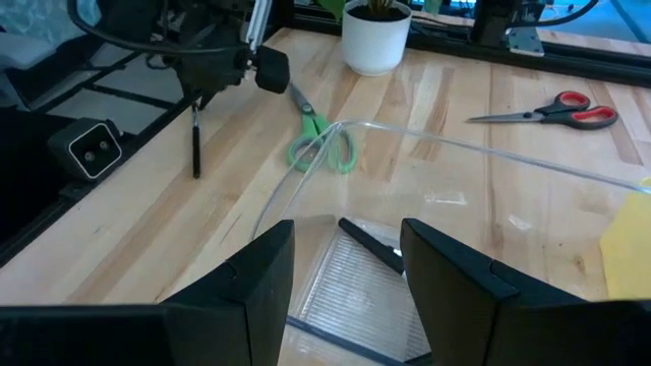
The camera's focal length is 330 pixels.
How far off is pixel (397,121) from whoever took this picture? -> 41.8 centimeters
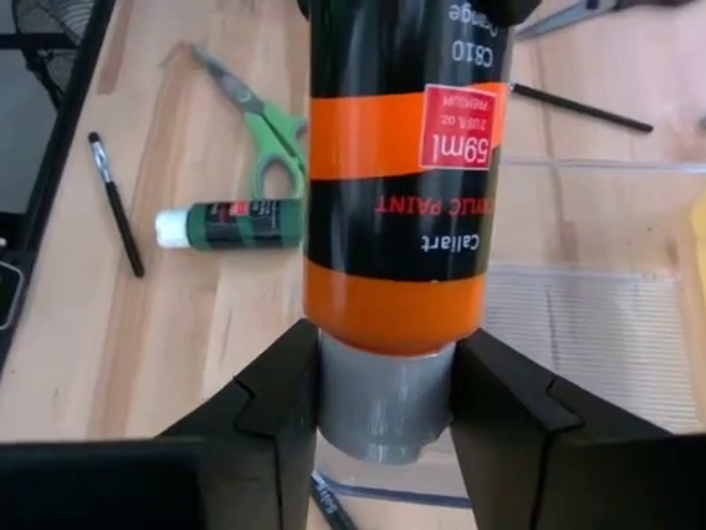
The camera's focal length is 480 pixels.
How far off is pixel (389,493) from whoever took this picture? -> 28.1 centimeters
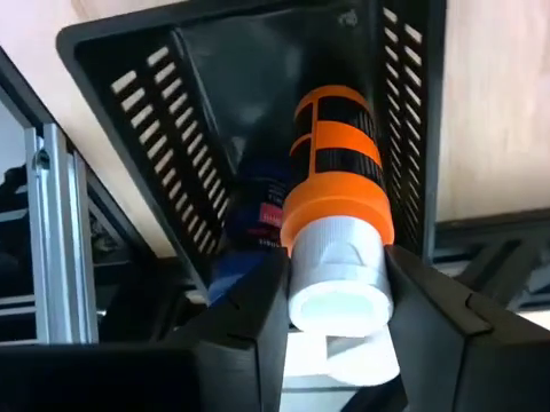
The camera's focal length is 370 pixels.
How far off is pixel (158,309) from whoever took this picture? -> 24.2 centimeters
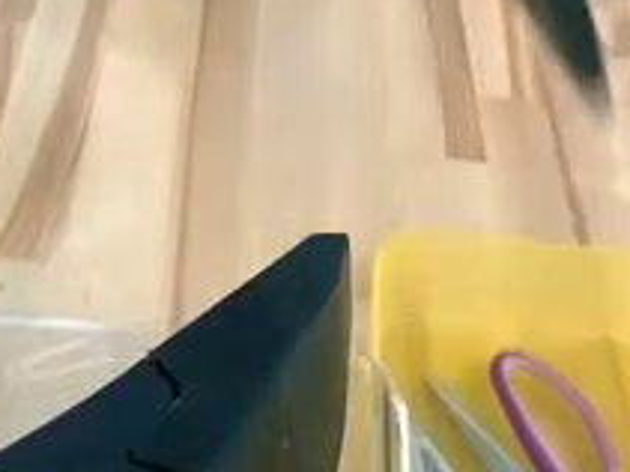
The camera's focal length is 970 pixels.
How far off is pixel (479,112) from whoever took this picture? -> 57.7 centimeters
